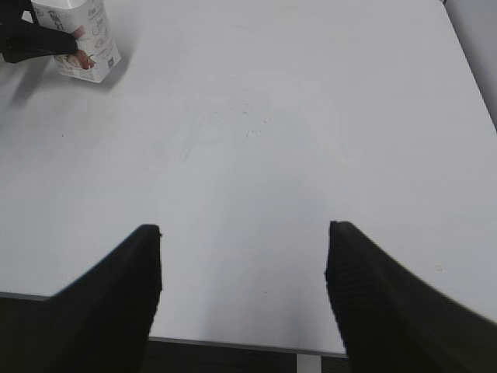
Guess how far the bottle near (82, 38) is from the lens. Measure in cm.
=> 40.6
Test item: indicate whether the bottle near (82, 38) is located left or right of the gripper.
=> left
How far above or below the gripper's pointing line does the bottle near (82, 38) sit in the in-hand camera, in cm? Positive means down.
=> -3.4
